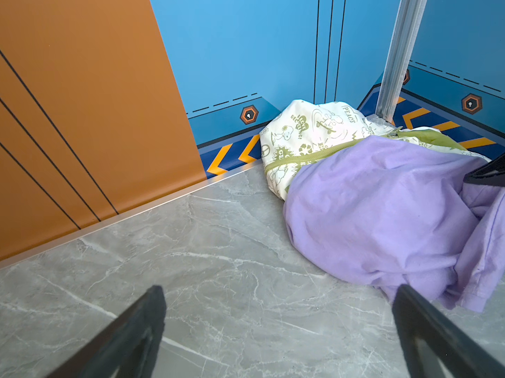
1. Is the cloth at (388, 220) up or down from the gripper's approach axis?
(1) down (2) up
(1) down
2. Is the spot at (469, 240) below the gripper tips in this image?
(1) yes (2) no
(2) no
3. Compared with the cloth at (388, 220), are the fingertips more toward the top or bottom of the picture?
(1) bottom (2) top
(1) bottom
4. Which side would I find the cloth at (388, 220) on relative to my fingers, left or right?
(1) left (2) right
(2) right
